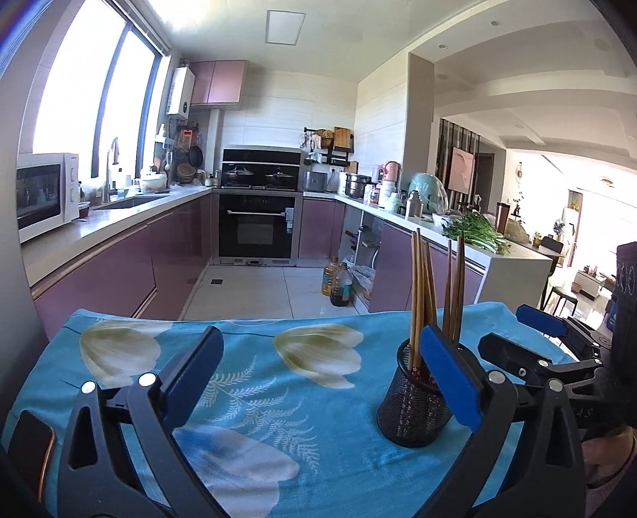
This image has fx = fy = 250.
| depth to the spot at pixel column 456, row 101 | 2.25 metres |
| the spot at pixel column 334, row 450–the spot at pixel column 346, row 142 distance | 3.04 metres |
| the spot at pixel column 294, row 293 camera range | 2.07 metres |
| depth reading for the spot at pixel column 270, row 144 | 2.63 metres |
